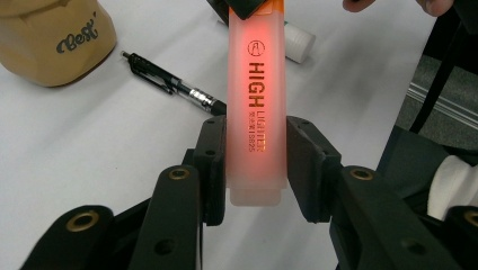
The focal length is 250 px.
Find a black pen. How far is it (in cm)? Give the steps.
Pixel: (144, 69)
Edge pixels: (168, 93), (176, 77)
Apparent size = √((176 - 168)² + (93 - 77)²) = 18 px
True size ≈ 1.4 cm
Distance from the camera = focal length · true size / apparent size = 250 · 1.4 / 18 = 19.4 cm
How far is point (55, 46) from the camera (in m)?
0.17
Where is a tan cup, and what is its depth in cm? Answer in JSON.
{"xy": [59, 35], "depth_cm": 16.4}
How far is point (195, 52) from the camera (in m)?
0.22
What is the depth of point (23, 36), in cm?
15.3
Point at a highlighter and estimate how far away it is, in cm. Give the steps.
Pixel: (256, 162)
Edge pixels: (228, 102), (284, 102)
Apparent size = 284 - 228 = 56 px
True size ≈ 2.2 cm
Distance from the camera = focal length · true size / apparent size = 250 · 2.2 / 56 = 9.8 cm
